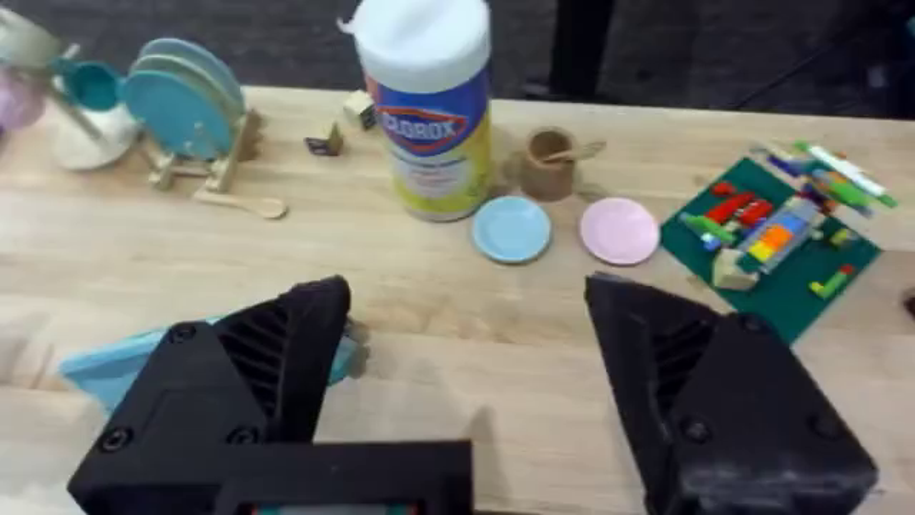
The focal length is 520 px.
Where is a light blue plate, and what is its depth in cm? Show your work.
Location: (512, 229)
Endpoints: (472, 229), (551, 229)
Size in the image = 551 - 472 = 79 px
Physical size ≈ 8.1 cm
Depth = focal length · physical size / size in the image = 520 · 8.1 / 79 = 53.3 cm
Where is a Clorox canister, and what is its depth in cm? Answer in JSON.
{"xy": [421, 36], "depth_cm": 39.4}
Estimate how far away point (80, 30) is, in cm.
215.9
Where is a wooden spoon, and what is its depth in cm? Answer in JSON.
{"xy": [265, 206], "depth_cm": 58.1}
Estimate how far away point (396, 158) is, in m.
0.489
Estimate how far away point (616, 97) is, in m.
1.822
